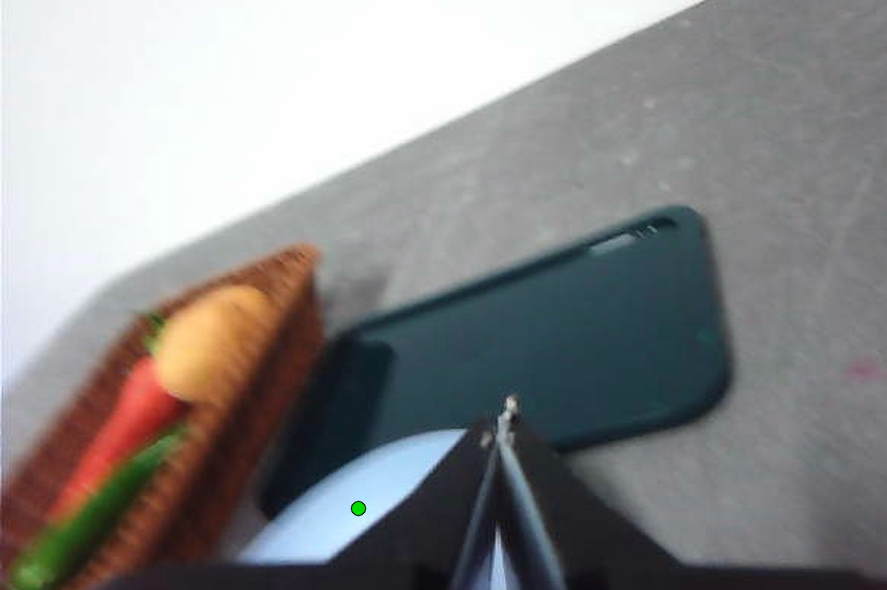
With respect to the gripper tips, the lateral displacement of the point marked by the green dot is 6.6 centimeters left.
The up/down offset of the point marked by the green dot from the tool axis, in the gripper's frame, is 13.9 centimeters down.
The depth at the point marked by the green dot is 32.7 centimeters.
